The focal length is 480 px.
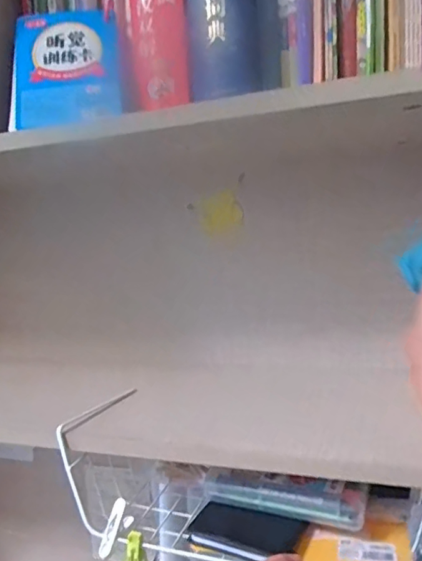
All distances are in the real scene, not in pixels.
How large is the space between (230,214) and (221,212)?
0.49 inches

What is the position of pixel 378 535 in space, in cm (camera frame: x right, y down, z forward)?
(15.5, 23.7, 43.9)

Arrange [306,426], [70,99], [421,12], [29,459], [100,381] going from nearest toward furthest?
[421,12] → [70,99] → [306,426] → [100,381] → [29,459]

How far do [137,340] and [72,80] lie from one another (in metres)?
0.383

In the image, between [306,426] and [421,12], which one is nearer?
[421,12]

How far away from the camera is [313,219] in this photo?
0.653m

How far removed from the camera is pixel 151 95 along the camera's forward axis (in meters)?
0.487

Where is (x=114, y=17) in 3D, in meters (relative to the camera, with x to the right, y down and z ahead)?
(-0.099, -0.270, 0.501)

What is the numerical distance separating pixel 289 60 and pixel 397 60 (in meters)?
0.107

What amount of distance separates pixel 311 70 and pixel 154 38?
0.159m

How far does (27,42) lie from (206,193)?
0.274 m

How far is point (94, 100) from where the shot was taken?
0.476m

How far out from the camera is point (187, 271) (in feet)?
2.287

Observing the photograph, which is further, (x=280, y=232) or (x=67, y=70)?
(x=280, y=232)

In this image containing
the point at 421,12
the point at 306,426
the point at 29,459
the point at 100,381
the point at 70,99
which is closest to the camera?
the point at 421,12

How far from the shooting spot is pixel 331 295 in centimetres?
65.5

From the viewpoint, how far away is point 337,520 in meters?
0.430

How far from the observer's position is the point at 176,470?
1.827ft

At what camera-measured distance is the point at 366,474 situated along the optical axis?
386 millimetres

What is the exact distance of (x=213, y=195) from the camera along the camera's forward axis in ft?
2.164

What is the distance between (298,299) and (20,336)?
45.7cm

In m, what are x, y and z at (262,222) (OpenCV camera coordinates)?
(0.072, -0.081, 0.670)

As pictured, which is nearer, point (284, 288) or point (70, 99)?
point (70, 99)
